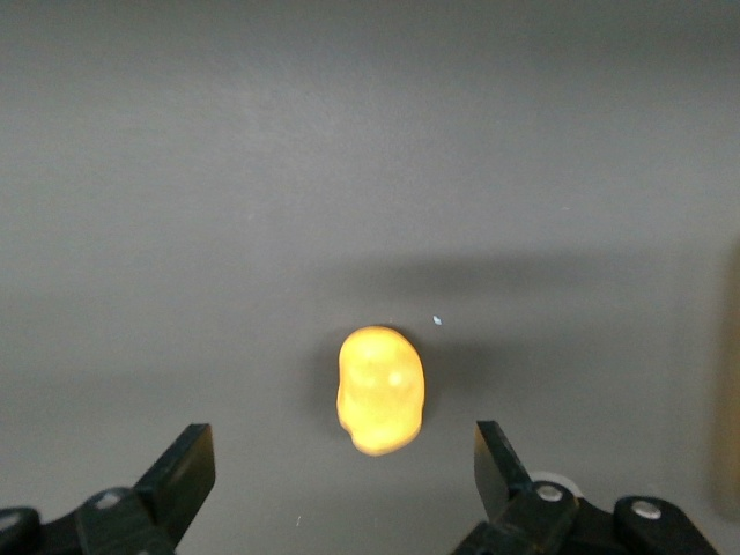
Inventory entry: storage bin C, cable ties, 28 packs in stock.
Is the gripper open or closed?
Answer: It is open
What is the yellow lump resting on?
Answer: A plain grey surface
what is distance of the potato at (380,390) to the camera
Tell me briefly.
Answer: The camera is 0.304 meters from the potato at (380,390).
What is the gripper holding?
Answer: The gripper isn't holding anything.
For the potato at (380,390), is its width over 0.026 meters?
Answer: Yes.
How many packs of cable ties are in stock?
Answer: There are 28 packs of cable ties in stock.
